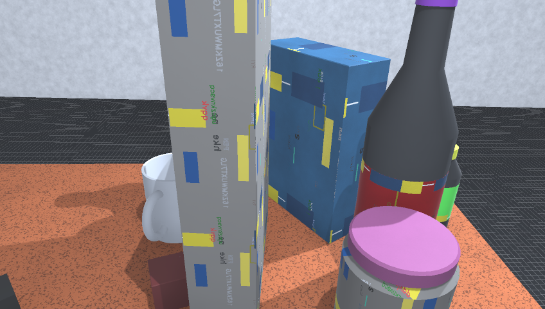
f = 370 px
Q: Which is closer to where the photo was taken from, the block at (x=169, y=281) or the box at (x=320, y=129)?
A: the block
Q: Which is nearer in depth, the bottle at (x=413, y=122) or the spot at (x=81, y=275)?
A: the bottle at (x=413, y=122)
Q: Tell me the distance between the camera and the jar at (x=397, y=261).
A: 25.6 centimeters
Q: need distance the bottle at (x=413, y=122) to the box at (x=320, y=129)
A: 14.2 centimeters
